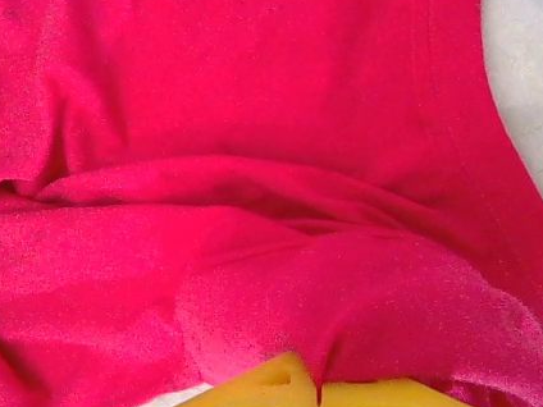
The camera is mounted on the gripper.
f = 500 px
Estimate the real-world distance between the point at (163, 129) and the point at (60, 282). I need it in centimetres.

10.2 cm.

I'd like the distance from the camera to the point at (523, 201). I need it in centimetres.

18.8 cm.

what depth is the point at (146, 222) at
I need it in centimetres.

24.7 cm.

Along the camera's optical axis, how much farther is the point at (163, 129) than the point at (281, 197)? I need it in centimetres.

3.5 cm.

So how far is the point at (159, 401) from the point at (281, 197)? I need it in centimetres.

14.1 cm.

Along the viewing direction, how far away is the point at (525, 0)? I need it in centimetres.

18.3 cm.

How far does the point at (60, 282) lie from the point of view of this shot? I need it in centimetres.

28.1 cm.

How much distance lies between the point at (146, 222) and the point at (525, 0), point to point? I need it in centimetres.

19.0 cm.

